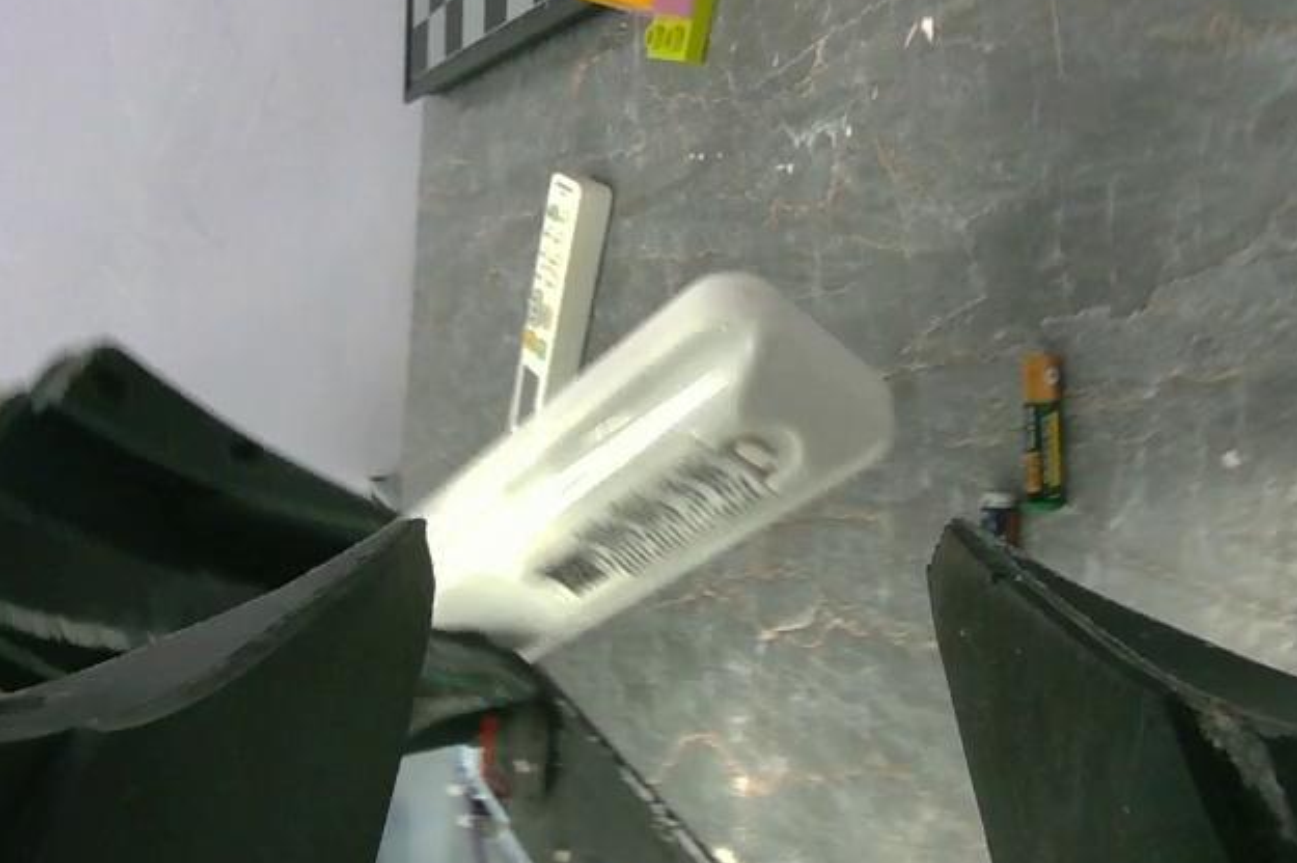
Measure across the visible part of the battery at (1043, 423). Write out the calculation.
Actual size ≈ 4.1 cm
Edge pixels: (1042, 353), (1046, 507)
Apparent size = sqrt((1046 - 1042)^2 + (507 - 353)^2) = 154 px
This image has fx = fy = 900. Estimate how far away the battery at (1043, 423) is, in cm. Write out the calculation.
Depth = focal length * actual size / apparent size = 900 * 4.1 / 154 = 24.0 cm
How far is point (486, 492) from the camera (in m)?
0.176
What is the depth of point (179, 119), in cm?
65.8
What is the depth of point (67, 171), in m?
0.631
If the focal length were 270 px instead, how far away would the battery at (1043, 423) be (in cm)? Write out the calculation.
Depth = focal length * actual size / apparent size = 270 * 4.1 / 154 = 7.2 cm
